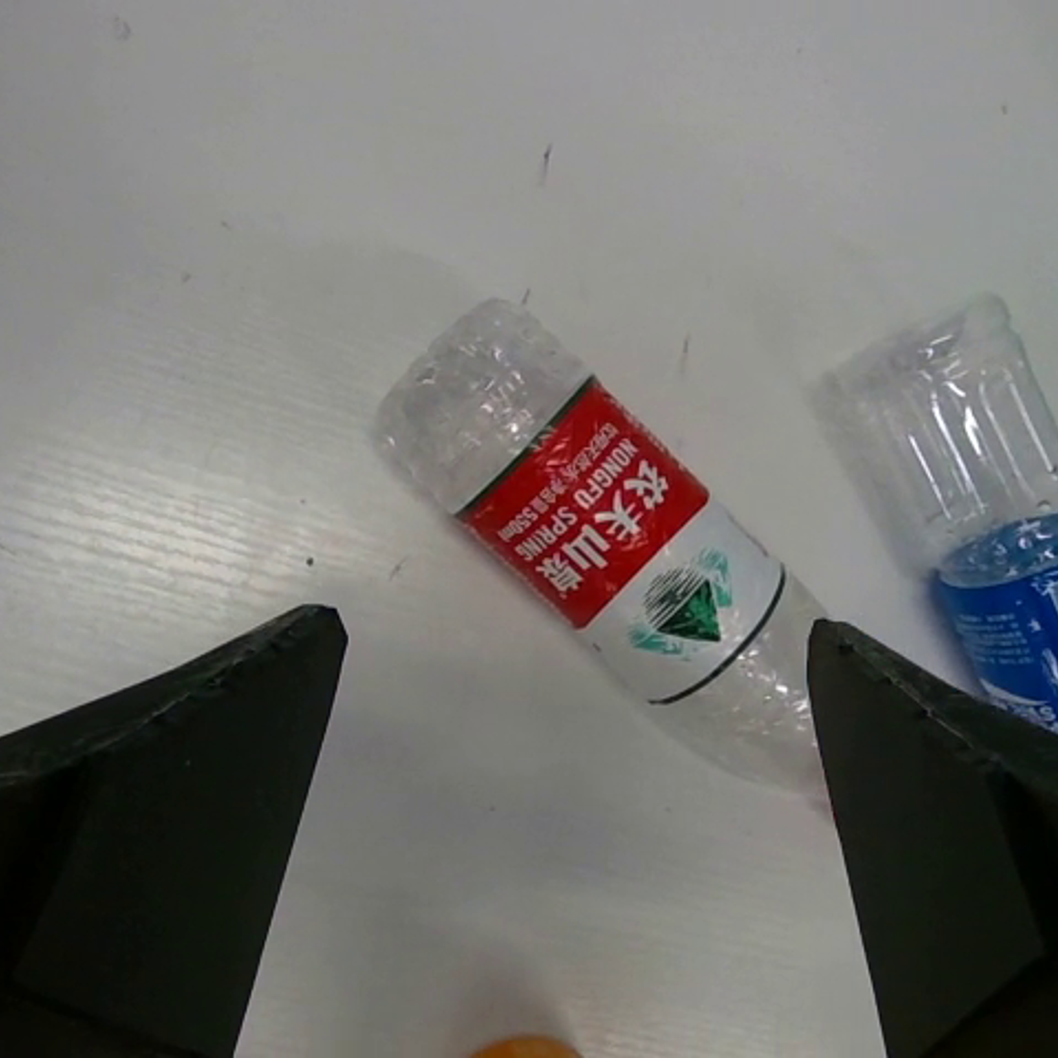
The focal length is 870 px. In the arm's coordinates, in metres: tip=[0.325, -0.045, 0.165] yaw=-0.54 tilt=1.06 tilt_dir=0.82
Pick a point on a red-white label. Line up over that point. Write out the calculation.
Red-white label: at (596, 497)
Going straight down, the gripper lands at: (431, 644)
Error right in the image ≈ 0.035 m
Error up in the image ≈ 0.041 m
Image right, in the arm's axes = (cos(yaw), sin(yaw)) = (cos(-0.54), sin(-0.54)) = (0.858, -0.514)
Image up, in the arm's axes = (-sin(yaw), cos(yaw)) = (0.514, 0.858)
Move = error right · image right + error up · image up = 0.035 · (0.858, -0.514) + 0.041 · (0.514, 0.858) = (0.051, 0.017) m
Goal = tip + move = (0.325, -0.045) + (0.051, 0.017) = (0.376, -0.028) m
Distance to move = √(0.051² + 0.017²) = 0.054 m
Lined up before moving (within 0.02 m)? 0.054 ≥ 0.02, so no
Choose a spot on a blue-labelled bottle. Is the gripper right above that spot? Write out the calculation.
Blue-labelled bottle: at (948, 428)
Going straight down, the gripper lands at: (431, 644)
Error right in the image ≈ 0.181 m
Error up in the image ≈ 0.081 m
Image right, in the arm's axes = (cos(yaw), sin(yaw)) = (cos(-0.54), sin(-0.54)) = (0.858, -0.514)
Image up, in the arm's axes = (-sin(yaw), cos(yaw)) = (0.514, 0.858)
Move = error right · image right + error up · image up = 0.181 · (0.858, -0.514) + 0.081 · (0.514, 0.858) = (0.197, -0.024) m
Goal = tip + move = (0.325, -0.045) + (0.197, -0.024) = (0.522, -0.069) m
Distance to move = √(0.197² + (-0.024)²) = 0.198 m
Lined up (within 0.02 m)? 0.198 ≥ 0.02, so no
